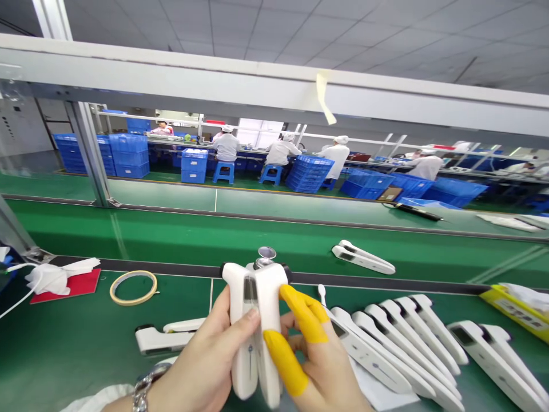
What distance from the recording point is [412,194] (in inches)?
182.45

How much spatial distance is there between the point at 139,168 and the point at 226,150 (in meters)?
1.603

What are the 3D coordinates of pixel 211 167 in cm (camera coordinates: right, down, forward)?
(-132.4, -109.6, 363.9)

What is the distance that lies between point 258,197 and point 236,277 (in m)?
0.971

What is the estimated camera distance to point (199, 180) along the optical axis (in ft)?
9.681

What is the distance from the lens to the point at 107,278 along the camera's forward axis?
304 millimetres

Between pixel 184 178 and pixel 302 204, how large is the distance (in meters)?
2.397

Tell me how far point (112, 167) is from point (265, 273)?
11.984 ft

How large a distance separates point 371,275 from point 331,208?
0.776 m

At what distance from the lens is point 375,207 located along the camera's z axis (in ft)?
4.458

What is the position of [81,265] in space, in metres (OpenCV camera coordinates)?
(-0.429, 0.184, 0.293)

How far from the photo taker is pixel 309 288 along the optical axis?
473mm

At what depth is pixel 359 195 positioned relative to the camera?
386.8 cm

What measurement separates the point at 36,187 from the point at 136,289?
918 mm

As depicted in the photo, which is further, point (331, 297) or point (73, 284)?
point (331, 297)

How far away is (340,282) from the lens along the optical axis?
1.878 feet

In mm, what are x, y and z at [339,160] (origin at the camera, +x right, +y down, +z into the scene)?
(1018, -1014, 3541)

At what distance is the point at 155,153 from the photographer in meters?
3.794

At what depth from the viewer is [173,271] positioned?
0.373 meters
